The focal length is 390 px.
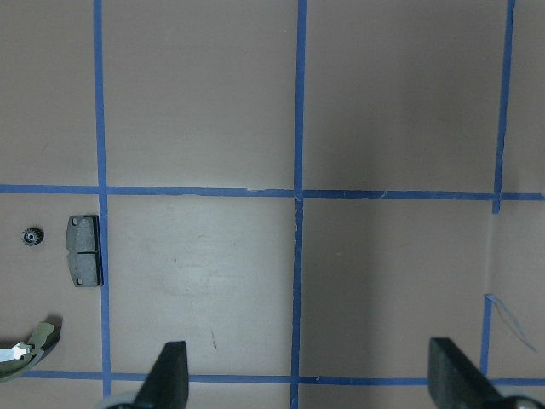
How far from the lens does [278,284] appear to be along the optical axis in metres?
0.494

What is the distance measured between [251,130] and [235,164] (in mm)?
45

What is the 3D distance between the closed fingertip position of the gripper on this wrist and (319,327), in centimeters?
35.5

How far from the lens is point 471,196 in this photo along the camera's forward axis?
1.582 ft

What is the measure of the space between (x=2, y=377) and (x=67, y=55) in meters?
0.390

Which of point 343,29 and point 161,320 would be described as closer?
point 343,29

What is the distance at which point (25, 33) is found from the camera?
0.464 metres

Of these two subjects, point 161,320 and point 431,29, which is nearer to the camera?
point 431,29

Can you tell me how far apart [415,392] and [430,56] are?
1.378 feet

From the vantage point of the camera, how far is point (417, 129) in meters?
0.475

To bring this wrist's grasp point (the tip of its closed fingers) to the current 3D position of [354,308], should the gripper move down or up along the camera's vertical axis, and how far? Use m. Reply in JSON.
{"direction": "down", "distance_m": 0.073}

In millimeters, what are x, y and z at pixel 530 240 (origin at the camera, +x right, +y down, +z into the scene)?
(315, 46, 488)

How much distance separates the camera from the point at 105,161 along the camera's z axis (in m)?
0.479

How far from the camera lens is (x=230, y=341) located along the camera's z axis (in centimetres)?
50.1

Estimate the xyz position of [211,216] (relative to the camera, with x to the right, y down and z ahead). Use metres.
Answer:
(-0.080, 0.015, 0.485)

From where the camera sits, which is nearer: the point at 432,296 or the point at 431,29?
the point at 431,29

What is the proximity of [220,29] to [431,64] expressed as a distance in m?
0.252

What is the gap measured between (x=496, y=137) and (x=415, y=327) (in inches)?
10.03

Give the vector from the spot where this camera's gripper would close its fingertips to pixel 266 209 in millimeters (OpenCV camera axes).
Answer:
(-23, -52, 324)

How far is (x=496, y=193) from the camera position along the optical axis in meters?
0.482

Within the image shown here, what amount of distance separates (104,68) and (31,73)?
0.087m

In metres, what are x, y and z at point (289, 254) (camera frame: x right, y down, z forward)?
(0.016, 0.063, 0.490)

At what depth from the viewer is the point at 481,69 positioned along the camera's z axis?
467 millimetres

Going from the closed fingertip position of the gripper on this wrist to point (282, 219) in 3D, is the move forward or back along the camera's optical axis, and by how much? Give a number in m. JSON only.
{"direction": "forward", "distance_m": 0.325}

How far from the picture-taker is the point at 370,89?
47.0 centimetres
